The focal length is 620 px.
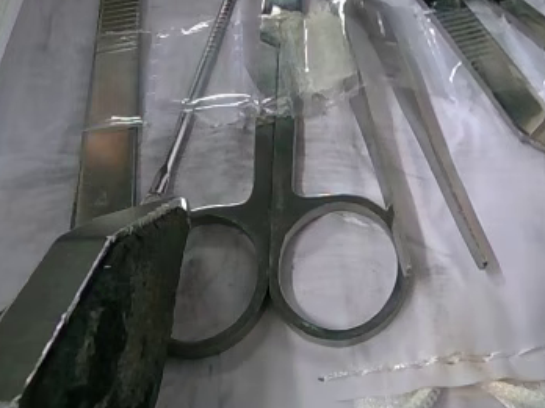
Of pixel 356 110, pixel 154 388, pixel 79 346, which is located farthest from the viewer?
pixel 356 110

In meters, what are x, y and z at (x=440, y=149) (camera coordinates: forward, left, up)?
(0.110, -0.031, 0.010)

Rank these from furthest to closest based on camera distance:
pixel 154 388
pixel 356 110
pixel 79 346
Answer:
1. pixel 356 110
2. pixel 154 388
3. pixel 79 346

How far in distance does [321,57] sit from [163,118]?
3.4 cm

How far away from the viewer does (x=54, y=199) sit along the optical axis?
0.11 metres

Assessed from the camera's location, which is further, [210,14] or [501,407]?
[210,14]

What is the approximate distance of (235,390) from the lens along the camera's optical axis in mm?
91

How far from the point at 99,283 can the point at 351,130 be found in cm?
6.2

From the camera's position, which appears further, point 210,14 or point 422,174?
point 210,14

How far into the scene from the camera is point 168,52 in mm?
137

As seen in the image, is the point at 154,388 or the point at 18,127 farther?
the point at 18,127

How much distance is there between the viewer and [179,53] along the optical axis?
0.14 m

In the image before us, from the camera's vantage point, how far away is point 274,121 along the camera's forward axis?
0.386ft

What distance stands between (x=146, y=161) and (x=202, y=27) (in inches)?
1.64

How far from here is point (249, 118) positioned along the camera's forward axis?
12.1 centimetres

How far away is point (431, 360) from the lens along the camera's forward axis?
88mm

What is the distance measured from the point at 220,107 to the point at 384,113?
1.29 inches

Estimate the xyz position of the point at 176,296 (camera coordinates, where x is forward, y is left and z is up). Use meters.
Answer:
(0.099, 0.015, -0.014)

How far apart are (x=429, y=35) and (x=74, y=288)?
94mm

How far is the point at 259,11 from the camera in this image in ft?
0.47

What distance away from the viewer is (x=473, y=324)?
9.0 centimetres

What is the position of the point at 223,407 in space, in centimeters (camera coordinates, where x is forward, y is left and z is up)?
(9.0, 0.7, -2.9)
